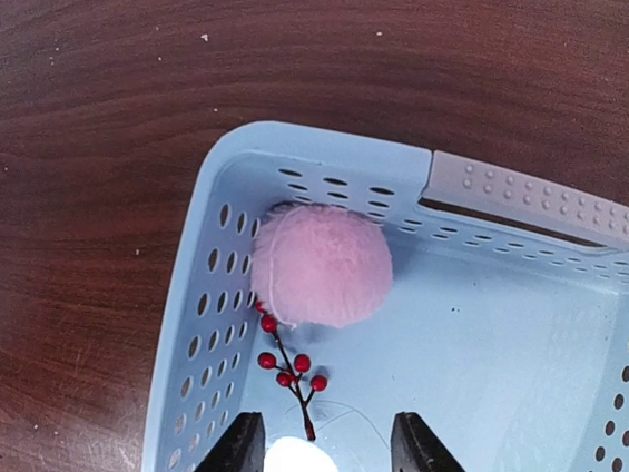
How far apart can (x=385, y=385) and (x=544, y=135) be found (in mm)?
159

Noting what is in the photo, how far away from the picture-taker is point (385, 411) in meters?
0.170

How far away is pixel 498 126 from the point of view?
181 mm

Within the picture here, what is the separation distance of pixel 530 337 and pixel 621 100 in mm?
161

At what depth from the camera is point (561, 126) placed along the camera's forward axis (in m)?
0.176

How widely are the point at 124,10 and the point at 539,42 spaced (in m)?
0.284

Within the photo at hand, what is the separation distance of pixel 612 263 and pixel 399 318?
0.332 feet

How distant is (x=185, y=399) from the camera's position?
0.378 feet

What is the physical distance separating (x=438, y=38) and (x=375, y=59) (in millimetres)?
41

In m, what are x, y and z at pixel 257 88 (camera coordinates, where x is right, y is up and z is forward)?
(-0.032, 0.082, 0.198)

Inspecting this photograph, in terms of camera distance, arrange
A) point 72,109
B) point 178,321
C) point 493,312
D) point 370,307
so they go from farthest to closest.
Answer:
point 72,109 → point 493,312 → point 370,307 → point 178,321

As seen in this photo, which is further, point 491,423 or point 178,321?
point 491,423

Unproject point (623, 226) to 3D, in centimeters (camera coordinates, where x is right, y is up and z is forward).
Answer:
(9.7, 0.3, 9.1)

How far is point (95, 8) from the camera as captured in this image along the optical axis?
22.3 centimetres

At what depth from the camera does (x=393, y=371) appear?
6.76 inches

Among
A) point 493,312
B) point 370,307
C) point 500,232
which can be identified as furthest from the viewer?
point 493,312

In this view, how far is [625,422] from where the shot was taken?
125 mm

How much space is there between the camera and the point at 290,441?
0.173m

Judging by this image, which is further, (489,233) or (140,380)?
(140,380)

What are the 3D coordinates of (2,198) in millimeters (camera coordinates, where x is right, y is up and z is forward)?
(-234, 27, 215)

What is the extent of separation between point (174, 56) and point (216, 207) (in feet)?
0.499

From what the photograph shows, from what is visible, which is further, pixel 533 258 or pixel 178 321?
pixel 533 258

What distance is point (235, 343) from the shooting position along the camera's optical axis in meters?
0.155
